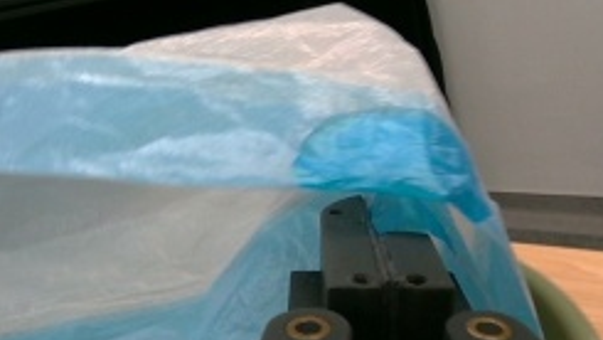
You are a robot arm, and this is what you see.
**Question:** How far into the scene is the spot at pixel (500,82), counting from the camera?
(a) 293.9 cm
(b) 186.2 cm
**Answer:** b

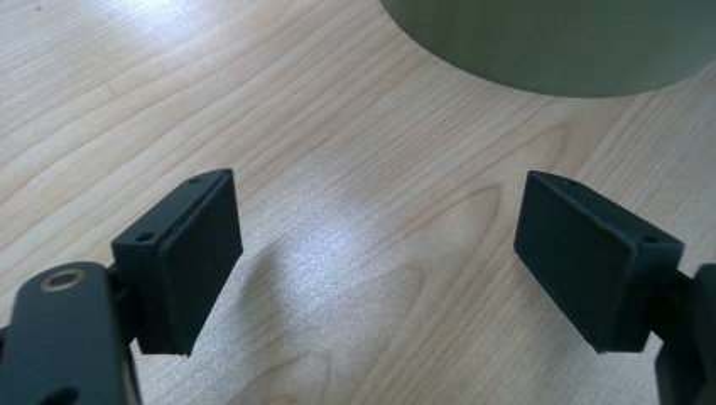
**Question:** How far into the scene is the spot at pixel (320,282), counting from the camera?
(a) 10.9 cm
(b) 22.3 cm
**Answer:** a

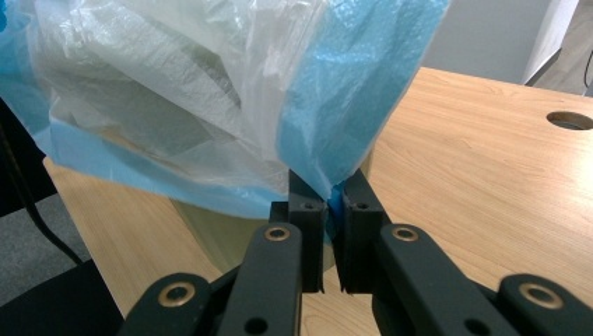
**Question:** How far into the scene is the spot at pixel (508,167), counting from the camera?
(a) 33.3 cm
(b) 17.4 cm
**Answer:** a

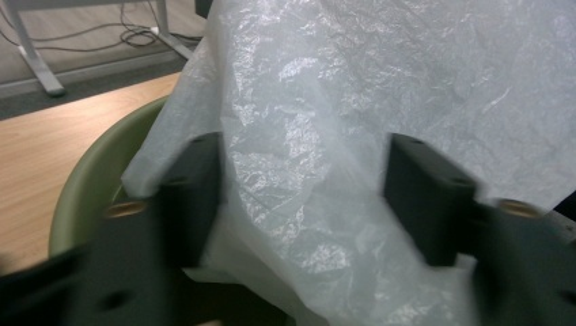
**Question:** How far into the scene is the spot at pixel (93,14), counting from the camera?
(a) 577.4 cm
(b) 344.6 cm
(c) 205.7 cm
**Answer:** c

